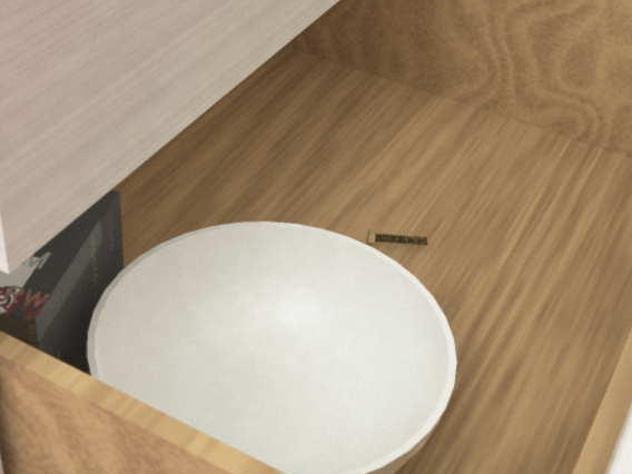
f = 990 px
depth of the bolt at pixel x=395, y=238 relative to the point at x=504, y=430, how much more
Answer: Approximately 9.0 cm
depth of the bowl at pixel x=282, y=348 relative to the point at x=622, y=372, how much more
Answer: Approximately 14.3 cm
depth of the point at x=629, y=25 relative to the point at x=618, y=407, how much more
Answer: Approximately 27.2 cm
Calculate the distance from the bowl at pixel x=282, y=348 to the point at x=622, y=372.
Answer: Approximately 18.3 cm
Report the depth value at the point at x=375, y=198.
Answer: Approximately 57.1 cm
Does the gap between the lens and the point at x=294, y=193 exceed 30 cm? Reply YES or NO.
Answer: YES
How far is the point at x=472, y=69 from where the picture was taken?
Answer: Approximately 64.3 cm
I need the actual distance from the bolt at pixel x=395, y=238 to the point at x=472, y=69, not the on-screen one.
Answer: Approximately 16.3 cm
